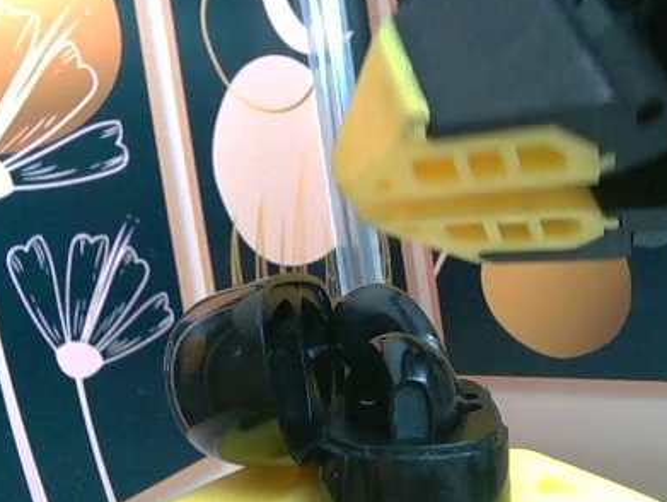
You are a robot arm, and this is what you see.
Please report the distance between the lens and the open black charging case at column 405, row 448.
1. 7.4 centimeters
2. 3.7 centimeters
1.
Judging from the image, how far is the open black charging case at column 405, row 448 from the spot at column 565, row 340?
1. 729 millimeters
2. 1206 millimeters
1.
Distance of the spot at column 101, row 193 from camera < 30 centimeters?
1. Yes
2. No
2.
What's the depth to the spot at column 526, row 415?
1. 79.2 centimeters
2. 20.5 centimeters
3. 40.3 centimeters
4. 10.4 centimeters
1.
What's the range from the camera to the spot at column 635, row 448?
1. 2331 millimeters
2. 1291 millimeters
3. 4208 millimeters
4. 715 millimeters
4.
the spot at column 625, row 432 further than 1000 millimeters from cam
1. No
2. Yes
1.
